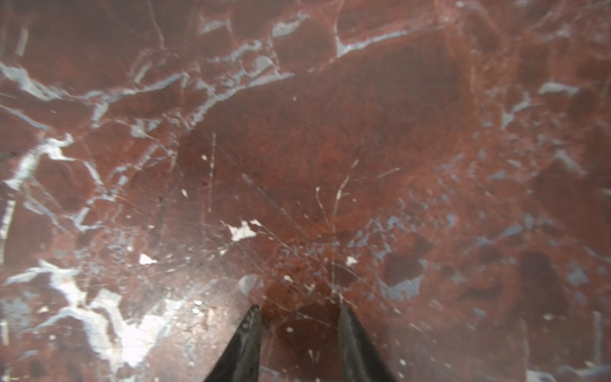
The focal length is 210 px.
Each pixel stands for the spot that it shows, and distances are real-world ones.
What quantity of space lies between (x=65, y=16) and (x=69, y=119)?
0.050 m

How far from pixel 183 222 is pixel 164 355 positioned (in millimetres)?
61

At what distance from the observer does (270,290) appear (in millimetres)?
100

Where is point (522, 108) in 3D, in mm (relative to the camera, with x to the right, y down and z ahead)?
(97, -34, 92)

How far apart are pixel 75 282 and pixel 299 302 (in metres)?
0.114

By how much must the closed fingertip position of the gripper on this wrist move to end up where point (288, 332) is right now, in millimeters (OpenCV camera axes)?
(-5, 10, 4)

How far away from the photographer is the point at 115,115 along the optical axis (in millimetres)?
108

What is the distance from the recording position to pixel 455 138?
9.5 centimetres

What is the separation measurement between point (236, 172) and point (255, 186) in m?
0.011

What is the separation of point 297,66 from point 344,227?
7.3 cm

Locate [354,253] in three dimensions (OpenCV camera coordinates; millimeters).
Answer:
(25, 26, 97)

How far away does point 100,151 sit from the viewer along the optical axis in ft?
0.355

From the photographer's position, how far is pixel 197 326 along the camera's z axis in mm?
103

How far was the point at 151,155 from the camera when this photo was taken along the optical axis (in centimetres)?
10.6

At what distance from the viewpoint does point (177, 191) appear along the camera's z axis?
0.343 feet

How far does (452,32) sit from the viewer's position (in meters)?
0.095

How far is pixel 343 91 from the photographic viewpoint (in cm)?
9.9

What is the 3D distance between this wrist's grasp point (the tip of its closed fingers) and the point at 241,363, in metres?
0.036

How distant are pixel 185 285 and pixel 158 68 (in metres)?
0.100

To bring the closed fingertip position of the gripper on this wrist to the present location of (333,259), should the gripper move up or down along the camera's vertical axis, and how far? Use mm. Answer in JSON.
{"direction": "up", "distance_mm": 22}

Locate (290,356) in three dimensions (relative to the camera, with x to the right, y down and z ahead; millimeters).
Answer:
(-4, 71, 99)

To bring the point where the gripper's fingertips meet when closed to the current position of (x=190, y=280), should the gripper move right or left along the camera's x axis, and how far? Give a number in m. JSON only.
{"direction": "left", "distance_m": 0.053}
